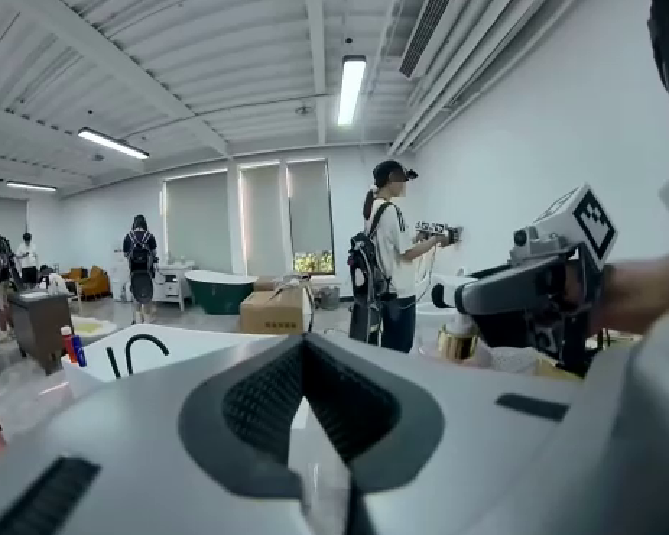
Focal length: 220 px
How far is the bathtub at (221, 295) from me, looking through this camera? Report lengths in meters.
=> 3.037 m.
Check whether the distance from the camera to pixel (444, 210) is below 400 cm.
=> yes
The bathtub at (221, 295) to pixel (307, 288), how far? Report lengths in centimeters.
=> My estimate is 153.2 cm.
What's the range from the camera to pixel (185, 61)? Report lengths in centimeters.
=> Depth: 111.8 cm.
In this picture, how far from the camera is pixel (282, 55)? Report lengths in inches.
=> 53.8 in.
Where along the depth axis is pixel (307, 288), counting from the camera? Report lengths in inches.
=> The depth is 95.3 in.
